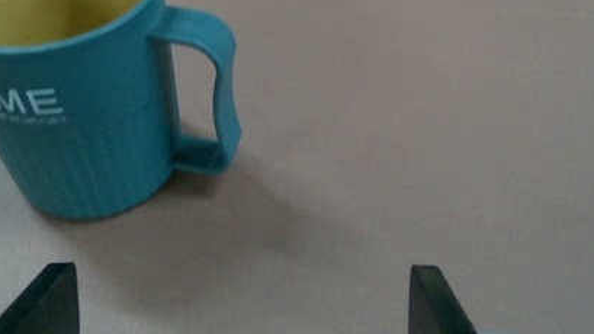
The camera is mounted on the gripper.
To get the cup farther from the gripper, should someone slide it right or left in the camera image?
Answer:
left
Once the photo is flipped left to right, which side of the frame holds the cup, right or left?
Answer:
right
